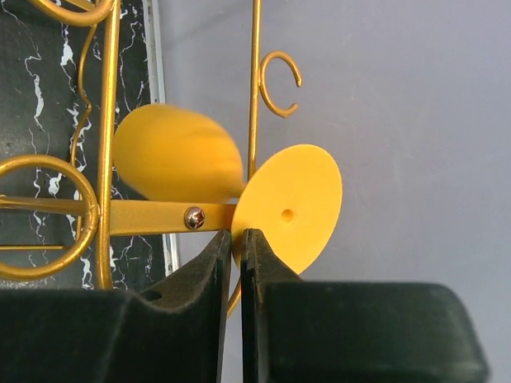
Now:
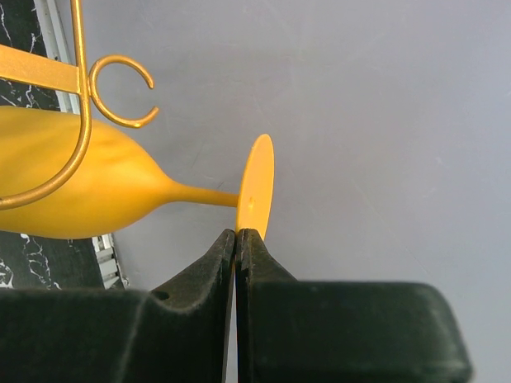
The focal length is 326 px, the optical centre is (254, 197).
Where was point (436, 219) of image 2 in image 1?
out of view
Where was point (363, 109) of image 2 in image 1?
[469, 216]
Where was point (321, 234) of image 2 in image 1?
hidden
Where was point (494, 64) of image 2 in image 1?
out of view
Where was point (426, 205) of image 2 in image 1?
out of view
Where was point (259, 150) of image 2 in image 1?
moved
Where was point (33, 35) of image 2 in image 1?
[142, 82]
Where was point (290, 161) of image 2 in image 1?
[379, 245]
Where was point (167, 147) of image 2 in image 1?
hidden
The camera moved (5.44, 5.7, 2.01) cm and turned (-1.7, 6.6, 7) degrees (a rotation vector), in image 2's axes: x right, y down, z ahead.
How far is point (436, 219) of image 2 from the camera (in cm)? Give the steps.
In image 1: out of view, so can't triangulate
Depth by eye ≈ 23.8 cm
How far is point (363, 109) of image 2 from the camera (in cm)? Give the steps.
In image 1: (469, 216)
Lens distortion: small
With the camera's turn undone = (469, 216) rotated by (1.7, -6.6, -7) degrees = (419, 183)
Parallax in y = 183 - 109 = 74 px
Pixels from centre = 183 - 197 = -14 px
Depth = (focal length · move down - pixels from centre · move ahead) / parallax = (326 · 5.7 - (-14) · 2.01) / 74 = (1858.2 - (-28.14)) / 74 = 1886.34 / 74 = 25.5 cm
